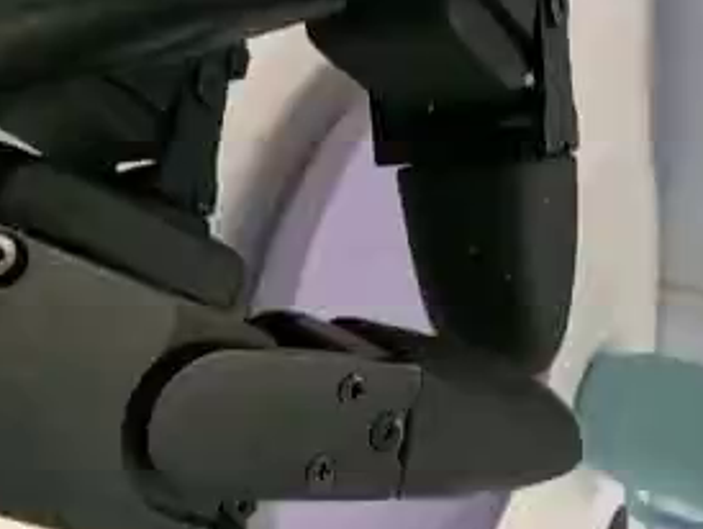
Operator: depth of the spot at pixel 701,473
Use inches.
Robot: Around 19.6 in.
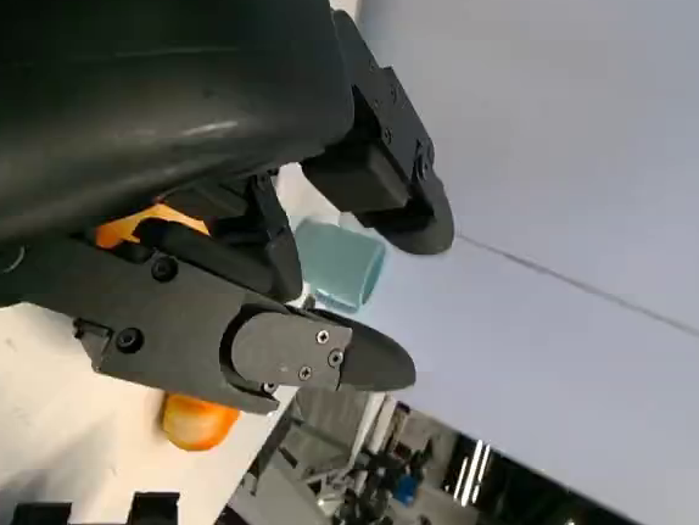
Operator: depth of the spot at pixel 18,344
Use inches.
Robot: Around 9.5 in.
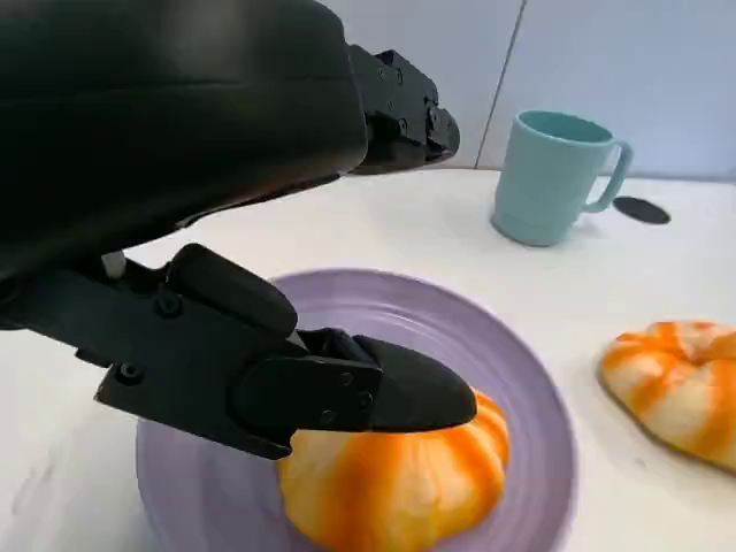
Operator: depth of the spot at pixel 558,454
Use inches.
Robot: Around 8.2 in.
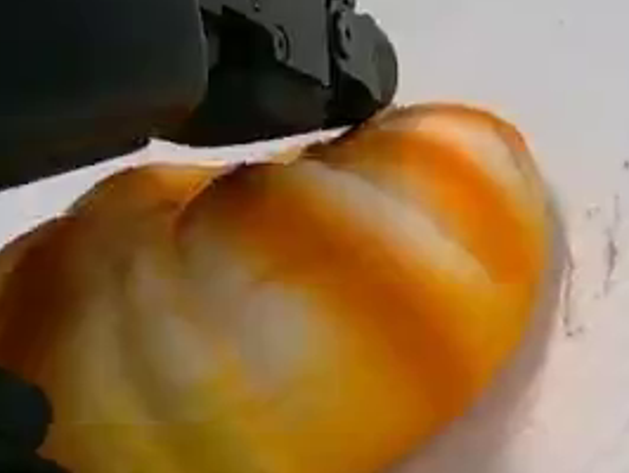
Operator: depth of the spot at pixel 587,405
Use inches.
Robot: Around 5.0 in.
